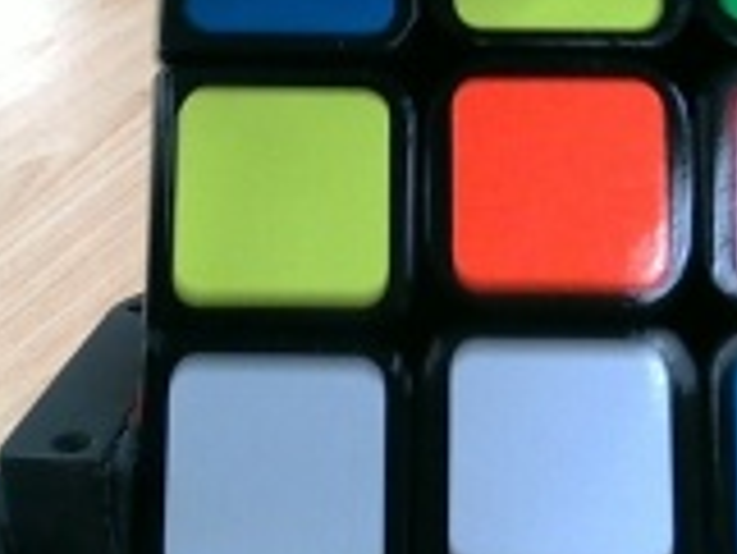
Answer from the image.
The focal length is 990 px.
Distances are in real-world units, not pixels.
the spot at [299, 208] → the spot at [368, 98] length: 0.9 centimetres
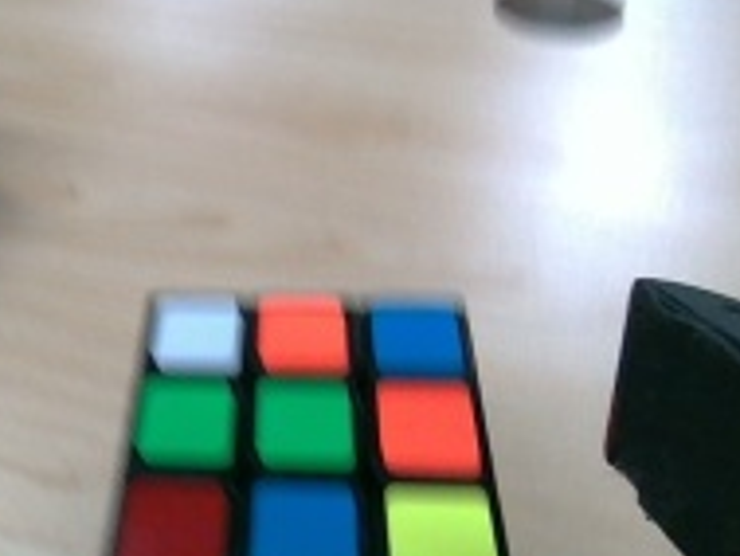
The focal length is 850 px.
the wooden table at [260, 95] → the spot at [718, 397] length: 23.9 centimetres
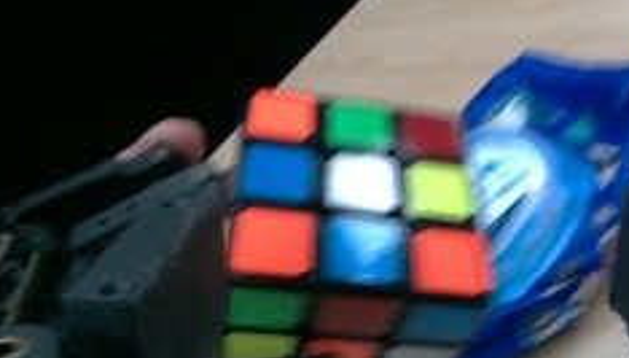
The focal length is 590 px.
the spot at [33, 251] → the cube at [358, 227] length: 9.6 centimetres
